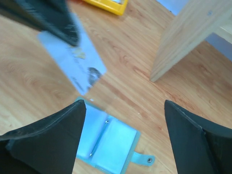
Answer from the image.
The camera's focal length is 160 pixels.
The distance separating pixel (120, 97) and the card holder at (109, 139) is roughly 102 millimeters.
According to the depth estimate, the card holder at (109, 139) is 314 millimeters from the camera.
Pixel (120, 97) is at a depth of 373 millimeters.
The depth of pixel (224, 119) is 451 millimeters.
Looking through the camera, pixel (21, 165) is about 65 millimeters away.
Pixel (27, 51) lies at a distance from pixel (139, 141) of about 317 millimeters.
